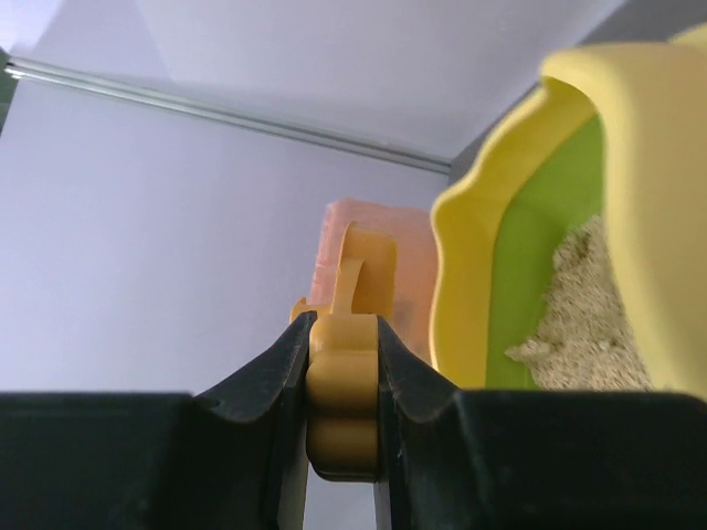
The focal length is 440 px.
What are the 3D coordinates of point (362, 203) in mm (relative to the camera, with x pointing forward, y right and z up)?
(463, 16, 71)

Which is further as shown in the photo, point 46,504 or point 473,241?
point 473,241

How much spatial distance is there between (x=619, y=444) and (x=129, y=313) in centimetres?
97.3

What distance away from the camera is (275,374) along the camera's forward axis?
9.0cm

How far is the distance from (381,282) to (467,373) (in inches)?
8.93

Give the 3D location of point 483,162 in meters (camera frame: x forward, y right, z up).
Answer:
(0.350, 0.110, 0.087)

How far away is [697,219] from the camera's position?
0.546 feet

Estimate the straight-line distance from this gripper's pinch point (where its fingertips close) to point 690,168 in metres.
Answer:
0.154

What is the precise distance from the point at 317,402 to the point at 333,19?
1.986 feet

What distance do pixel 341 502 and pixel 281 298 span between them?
0.449 m

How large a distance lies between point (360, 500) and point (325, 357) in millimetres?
930

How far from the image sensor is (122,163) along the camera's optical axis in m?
0.902

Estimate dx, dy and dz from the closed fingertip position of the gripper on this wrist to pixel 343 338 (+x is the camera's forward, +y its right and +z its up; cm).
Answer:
(-3.3, 0.1, 0.0)

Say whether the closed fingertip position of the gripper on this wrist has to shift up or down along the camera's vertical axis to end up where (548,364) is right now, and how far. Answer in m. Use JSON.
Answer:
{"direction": "down", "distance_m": 0.067}

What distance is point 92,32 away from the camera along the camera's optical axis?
73.1 cm

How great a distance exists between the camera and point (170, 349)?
89.0cm

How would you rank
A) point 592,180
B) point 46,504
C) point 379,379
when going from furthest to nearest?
point 592,180
point 379,379
point 46,504

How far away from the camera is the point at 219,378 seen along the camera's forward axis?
0.900 meters

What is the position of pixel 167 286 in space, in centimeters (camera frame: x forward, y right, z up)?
(89.8, -37.4, -3.4)

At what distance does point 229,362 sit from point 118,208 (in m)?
0.395

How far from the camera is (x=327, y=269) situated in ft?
1.353

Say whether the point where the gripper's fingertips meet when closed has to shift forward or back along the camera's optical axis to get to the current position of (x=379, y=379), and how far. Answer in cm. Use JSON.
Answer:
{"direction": "back", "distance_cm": 5.6}

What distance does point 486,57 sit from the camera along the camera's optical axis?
0.601 meters

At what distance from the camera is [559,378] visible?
37.3 cm

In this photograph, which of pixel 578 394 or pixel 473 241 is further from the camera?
pixel 473 241

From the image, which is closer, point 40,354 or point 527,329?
point 527,329

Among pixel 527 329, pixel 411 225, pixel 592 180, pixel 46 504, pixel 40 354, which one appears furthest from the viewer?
pixel 40 354
